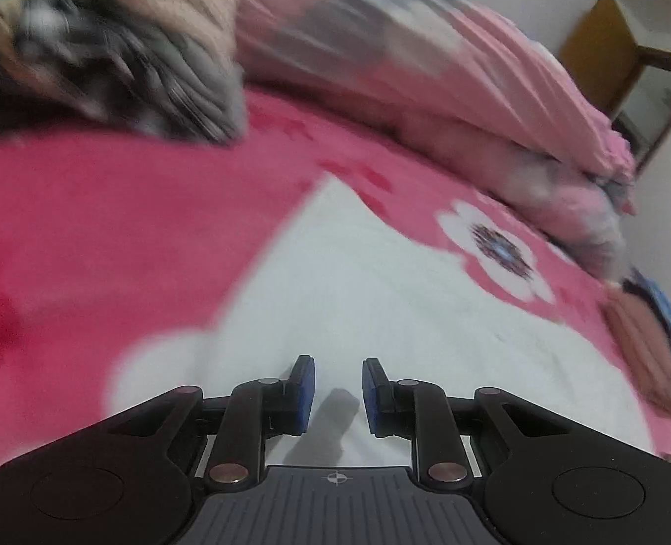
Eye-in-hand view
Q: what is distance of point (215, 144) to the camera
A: It's 12.9 in away.
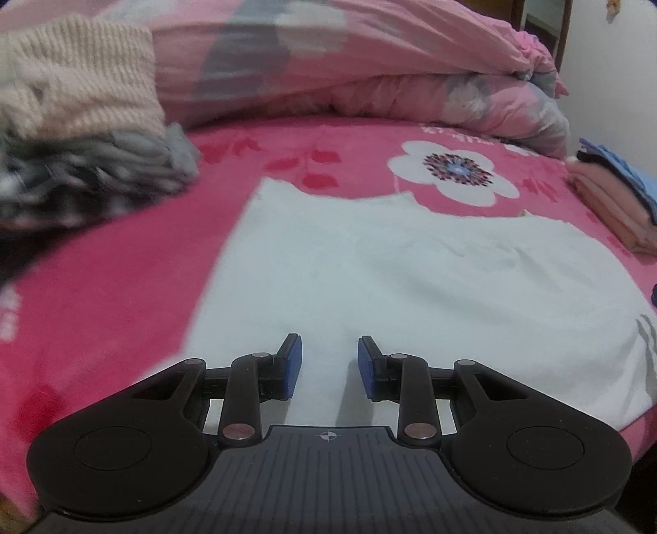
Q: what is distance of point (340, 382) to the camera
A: It's 6.5 in away.
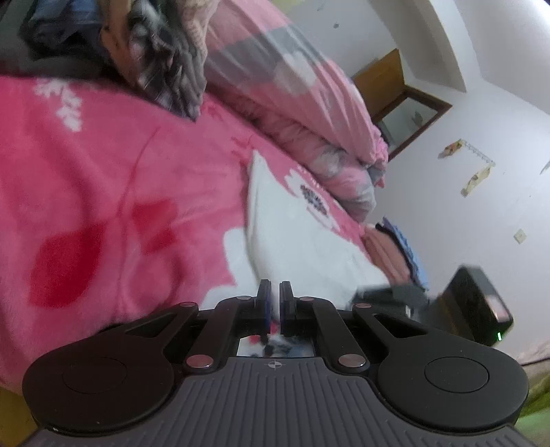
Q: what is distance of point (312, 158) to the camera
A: It's 34.2 in away.
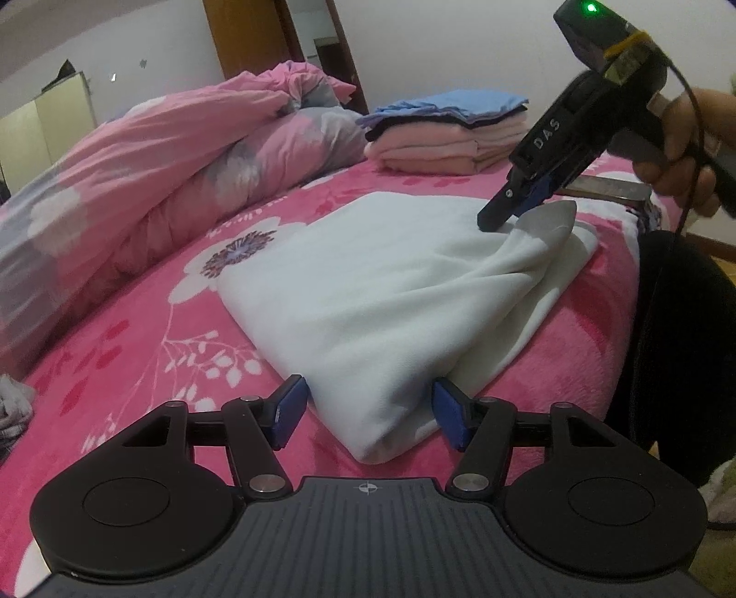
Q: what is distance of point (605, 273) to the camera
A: It's 8.8 in away.
